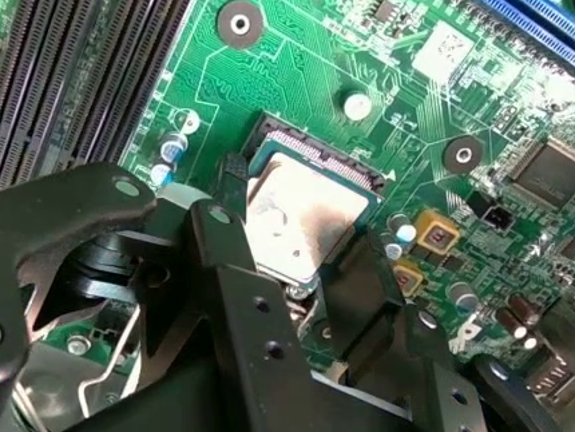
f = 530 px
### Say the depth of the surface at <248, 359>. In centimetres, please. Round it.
7 cm

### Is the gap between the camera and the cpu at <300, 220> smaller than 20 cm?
yes

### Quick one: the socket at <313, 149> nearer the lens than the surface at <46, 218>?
no

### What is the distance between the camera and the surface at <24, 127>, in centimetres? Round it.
14 cm

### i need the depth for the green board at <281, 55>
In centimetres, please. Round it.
14 cm

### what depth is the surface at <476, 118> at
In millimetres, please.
156 mm

